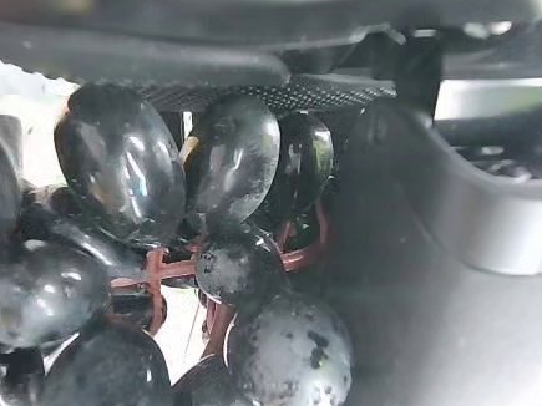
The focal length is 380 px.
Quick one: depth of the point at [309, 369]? I'd estimate 6.4 centimetres.
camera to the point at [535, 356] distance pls Its depth is about 6.2 centimetres.
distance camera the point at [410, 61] Looks like 6.4 centimetres.
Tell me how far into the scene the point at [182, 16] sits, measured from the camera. Depth: 5.2 centimetres.
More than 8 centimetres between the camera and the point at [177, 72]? no
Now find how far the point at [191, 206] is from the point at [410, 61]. My estimate is 4.7 centimetres.
